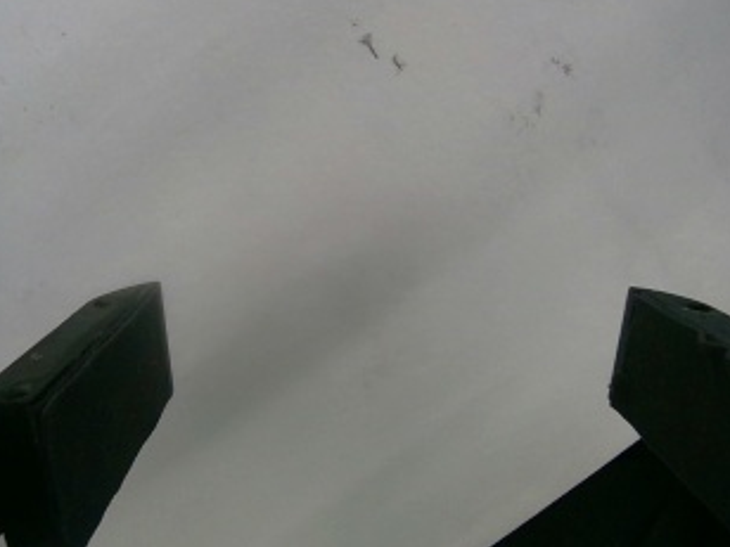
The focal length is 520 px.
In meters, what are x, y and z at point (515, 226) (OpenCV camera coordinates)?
(0.049, -0.015, 0.170)

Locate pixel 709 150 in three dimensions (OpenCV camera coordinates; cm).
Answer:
(11.3, -4.0, 17.4)

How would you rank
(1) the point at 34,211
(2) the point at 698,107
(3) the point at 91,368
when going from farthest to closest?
(2) the point at 698,107 > (1) the point at 34,211 > (3) the point at 91,368

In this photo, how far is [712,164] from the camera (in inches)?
6.88

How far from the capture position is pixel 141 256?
157mm

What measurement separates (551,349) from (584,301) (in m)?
0.019

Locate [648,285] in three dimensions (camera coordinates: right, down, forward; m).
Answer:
(0.096, 0.004, 0.179)

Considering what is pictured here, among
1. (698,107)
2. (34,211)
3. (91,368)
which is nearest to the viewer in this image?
(91,368)

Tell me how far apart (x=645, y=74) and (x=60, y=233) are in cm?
19.0

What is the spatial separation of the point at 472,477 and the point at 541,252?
82 millimetres

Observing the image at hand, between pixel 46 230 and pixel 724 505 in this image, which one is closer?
pixel 724 505

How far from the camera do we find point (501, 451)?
7.20 inches

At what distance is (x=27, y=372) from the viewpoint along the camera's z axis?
64mm

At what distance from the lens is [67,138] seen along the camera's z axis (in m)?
0.149

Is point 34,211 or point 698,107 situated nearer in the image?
point 34,211

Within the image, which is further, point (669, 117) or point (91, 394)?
point (669, 117)

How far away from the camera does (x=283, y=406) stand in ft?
0.560

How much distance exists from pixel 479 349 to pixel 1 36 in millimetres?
175

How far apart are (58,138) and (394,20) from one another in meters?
0.107

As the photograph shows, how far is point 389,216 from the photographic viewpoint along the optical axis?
165 mm

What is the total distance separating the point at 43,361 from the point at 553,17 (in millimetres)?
165

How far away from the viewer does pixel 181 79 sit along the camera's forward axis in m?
0.150

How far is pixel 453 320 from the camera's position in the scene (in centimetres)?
17.3
